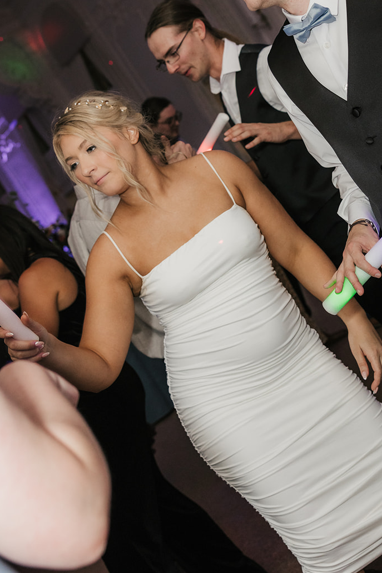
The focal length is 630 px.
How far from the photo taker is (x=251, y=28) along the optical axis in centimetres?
548

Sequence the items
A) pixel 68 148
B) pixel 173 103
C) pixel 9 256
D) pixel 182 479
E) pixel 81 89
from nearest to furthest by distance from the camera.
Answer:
pixel 68 148 → pixel 9 256 → pixel 182 479 → pixel 173 103 → pixel 81 89

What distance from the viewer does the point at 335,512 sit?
6.06ft

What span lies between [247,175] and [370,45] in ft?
2.11

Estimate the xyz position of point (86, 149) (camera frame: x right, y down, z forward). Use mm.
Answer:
(-309, -408, 1866)

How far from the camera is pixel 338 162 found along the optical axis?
183cm

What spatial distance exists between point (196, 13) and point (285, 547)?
2.32 meters

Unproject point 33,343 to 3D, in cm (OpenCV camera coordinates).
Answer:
(-30, 11, 126)

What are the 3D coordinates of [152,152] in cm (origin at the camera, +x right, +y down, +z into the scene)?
(-13, -45, 211)

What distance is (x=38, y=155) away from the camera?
10.8 metres

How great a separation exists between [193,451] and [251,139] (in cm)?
227

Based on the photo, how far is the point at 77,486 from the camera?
72 centimetres

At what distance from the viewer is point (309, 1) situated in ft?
5.36

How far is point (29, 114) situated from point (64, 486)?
1075 cm

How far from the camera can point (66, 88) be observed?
9390mm

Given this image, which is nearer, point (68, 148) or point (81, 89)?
point (68, 148)

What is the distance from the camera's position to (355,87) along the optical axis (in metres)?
1.55

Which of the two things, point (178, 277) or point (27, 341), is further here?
point (178, 277)

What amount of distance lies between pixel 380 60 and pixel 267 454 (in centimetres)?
112

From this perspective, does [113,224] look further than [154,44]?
No

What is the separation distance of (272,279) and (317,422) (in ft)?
1.47

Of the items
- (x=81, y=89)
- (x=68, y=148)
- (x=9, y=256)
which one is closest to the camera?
(x=68, y=148)

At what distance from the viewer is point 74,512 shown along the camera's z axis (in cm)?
72
